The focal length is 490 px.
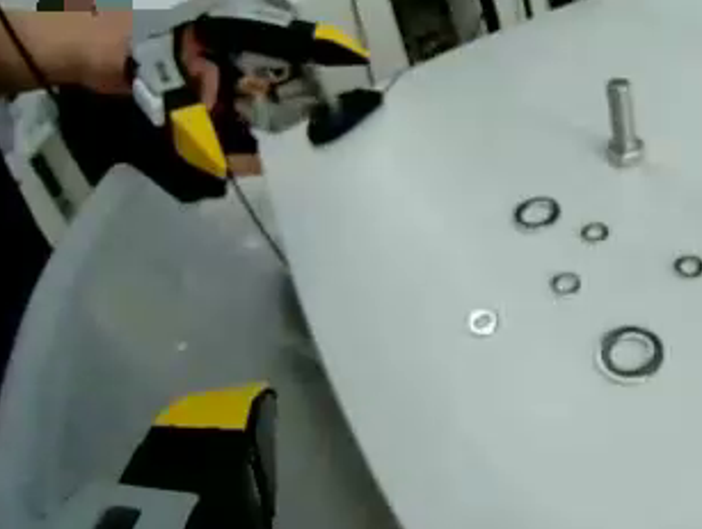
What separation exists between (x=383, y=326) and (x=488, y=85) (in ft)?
1.06

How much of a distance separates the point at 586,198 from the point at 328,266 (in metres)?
0.20

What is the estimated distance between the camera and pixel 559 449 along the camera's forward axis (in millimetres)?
201

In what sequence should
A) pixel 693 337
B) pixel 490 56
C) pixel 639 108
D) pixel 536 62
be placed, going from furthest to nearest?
pixel 490 56 → pixel 536 62 → pixel 639 108 → pixel 693 337

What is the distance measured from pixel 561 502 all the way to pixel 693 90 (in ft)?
1.25

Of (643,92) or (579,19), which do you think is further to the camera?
(579,19)

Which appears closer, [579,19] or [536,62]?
[536,62]

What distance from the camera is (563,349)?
237 millimetres

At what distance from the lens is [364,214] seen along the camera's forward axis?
40.0cm

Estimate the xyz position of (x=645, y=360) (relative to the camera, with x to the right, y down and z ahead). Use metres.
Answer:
(0.142, 0.053, 0.207)

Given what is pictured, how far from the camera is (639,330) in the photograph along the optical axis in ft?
0.72

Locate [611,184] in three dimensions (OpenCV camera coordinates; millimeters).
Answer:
(182, -55, 304)

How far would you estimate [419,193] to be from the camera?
0.39 meters

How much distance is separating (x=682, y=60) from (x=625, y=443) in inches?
16.32

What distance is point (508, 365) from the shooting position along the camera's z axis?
0.24 meters

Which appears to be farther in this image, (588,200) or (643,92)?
(643,92)

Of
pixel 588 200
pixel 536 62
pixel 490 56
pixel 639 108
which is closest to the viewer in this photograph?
pixel 588 200

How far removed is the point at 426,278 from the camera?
0.32 meters

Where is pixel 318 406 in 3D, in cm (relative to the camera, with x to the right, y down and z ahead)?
(-2.3, 8.6, 29.1)

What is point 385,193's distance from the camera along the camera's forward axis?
40.9 cm

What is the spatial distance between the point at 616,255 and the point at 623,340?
63 millimetres

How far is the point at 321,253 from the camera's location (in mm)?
384

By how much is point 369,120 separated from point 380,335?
0.31 metres
